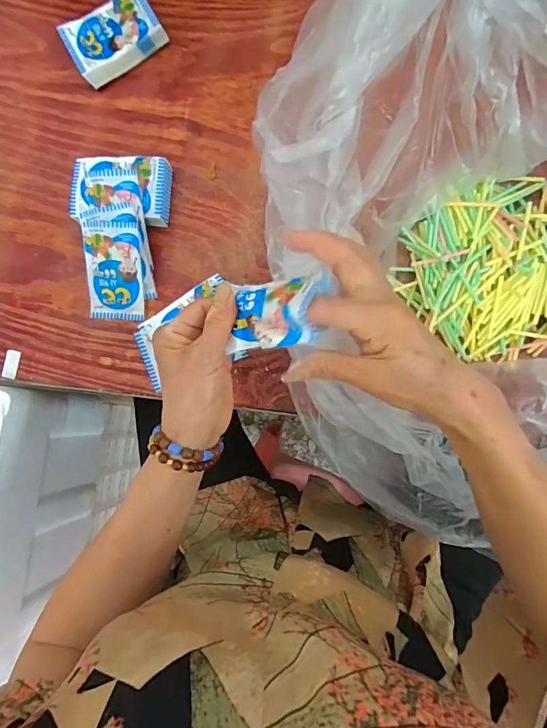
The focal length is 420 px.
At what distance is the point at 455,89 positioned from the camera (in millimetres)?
343

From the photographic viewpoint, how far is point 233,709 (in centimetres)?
20.2

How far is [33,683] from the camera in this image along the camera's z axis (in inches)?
10.25

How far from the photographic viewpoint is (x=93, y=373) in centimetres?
46.7

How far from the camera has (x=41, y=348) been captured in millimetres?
478

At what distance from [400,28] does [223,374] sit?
0.273 metres

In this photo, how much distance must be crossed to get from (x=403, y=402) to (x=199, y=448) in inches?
5.91

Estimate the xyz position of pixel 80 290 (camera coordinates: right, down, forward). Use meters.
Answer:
(-0.224, -0.085, 0.478)

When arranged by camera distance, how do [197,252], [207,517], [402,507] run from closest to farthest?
[402,507], [197,252], [207,517]

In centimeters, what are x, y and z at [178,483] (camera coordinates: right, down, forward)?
(-7.3, 9.2, 31.7)

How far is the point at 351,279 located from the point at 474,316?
0.652 feet

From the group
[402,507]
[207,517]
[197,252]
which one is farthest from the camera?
[207,517]

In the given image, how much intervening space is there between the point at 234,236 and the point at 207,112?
0.507 ft

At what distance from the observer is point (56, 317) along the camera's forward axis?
0.479m

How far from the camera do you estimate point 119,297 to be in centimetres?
46.2

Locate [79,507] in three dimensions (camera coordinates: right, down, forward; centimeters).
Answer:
(-28.6, 21.3, 60.2)

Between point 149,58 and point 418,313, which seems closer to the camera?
point 418,313

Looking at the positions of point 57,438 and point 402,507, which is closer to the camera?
point 402,507

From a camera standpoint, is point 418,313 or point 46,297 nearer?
point 418,313

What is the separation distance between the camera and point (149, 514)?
31.3 cm

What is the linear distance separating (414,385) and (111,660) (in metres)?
0.237

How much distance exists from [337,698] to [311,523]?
245mm

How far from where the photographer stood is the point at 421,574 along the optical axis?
16.99 inches
